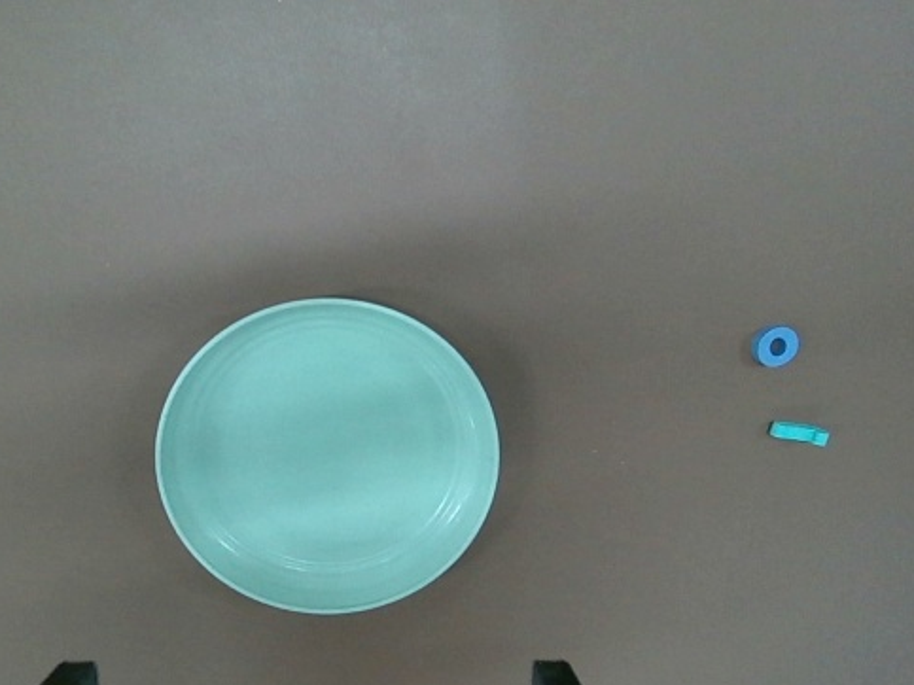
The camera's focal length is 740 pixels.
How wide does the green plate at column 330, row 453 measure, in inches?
7.8 inches

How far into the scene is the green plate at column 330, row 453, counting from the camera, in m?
0.443 metres

